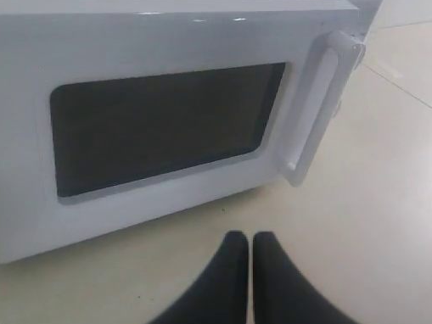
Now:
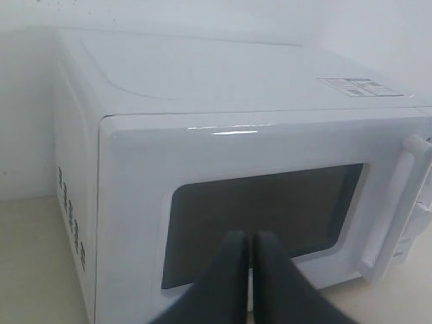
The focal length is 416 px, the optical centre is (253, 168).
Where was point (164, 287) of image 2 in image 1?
[61, 194]
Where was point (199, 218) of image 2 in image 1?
[88, 120]
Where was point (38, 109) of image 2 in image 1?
out of view
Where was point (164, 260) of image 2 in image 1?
[54, 168]
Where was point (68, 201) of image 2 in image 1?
out of view
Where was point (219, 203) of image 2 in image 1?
[109, 102]
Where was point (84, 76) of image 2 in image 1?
out of view
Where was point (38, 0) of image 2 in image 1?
out of view
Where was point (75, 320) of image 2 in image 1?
out of view
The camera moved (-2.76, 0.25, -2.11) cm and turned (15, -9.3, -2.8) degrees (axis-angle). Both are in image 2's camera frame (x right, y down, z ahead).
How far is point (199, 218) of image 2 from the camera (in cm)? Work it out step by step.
Match in image 1: (88, 120)
Lens distortion: small
With the camera's turn undone = (88, 120) rotated by (-15, 9.3, 2.8) degrees = (162, 223)
Parallax in x = 162 - 199 = -37 px
Pixels from centre = 162 - 253 = -91 px
Depth = (focal length * move right - pixels from centre * move ahead) / parallax = (416 * (-2.76) - (-91) * (-2.11)) / (-37) = (-1148.16 - 192.01) / (-37) = -1340.17 / (-37) = 36.2 cm
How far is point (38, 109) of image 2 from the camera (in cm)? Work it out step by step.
Match in image 1: out of view, so can't triangulate
Depth ~ 54.4 cm
